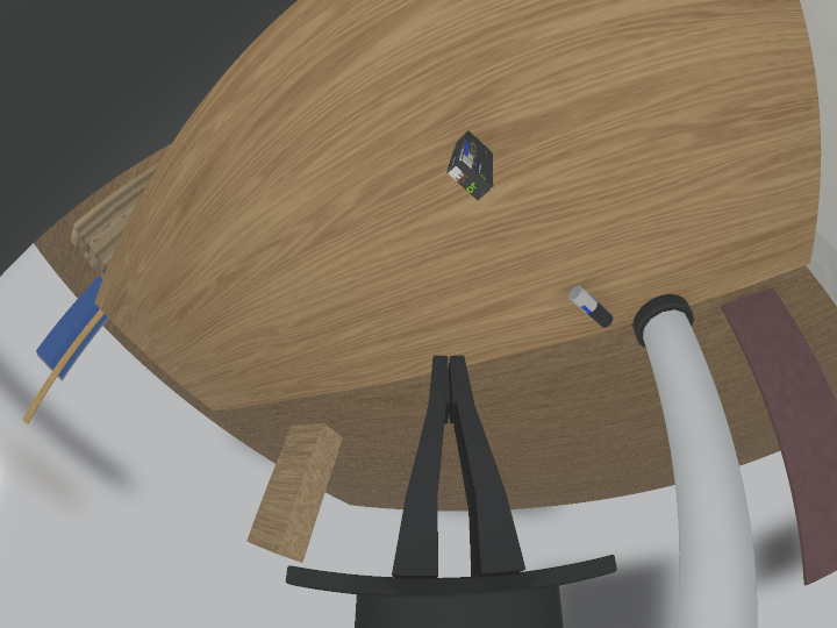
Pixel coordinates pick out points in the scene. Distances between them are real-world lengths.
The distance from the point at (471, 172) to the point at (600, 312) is 26.2 centimeters.
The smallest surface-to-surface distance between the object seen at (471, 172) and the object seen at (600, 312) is 18.8 centimeters.
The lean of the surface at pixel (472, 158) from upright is 0 degrees.
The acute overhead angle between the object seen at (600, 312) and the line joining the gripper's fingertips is 34 degrees.
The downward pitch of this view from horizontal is 45 degrees.
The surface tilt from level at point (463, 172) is 0 degrees.
